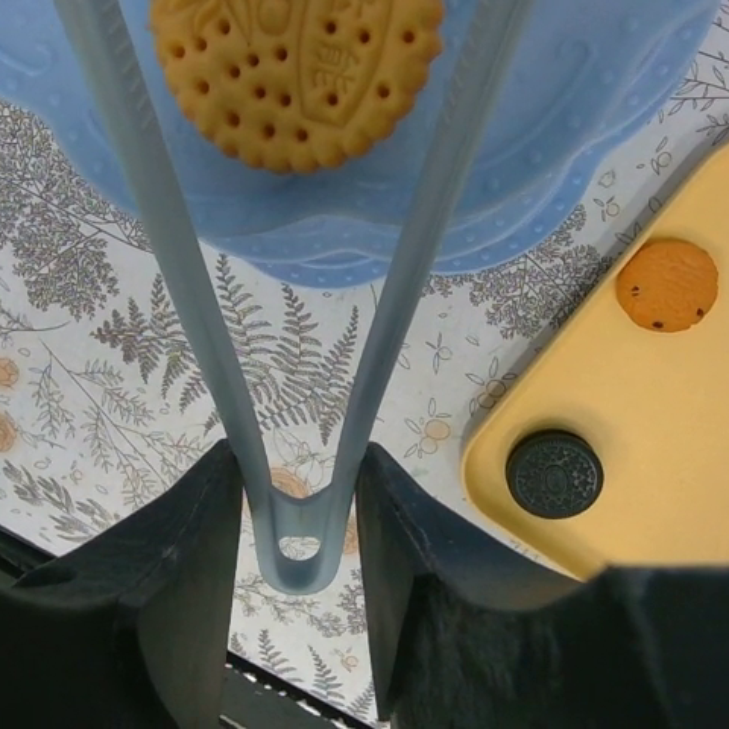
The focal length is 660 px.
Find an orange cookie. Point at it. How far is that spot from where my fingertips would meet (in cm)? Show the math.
Where the fingertips would meet: at (298, 453), depth ≈ 14.9 cm
Orange cookie: at (664, 292), depth ≈ 29.6 cm
Ahead = object depth - fingertip depth = 29.6 - 14.9 = 14.7 cm
Right of the fingertips ≈ 16.5 cm
Down from the fingertips ≈ -5.4 cm
Total distance = sqrt(ahead^2 + right^2 + down^2) = sqrt(14.7^2 + 16.5^2 + (-5.4)^2) = 22.7 cm
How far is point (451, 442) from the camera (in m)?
0.345
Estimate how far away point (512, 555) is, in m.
0.083
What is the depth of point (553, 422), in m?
0.328
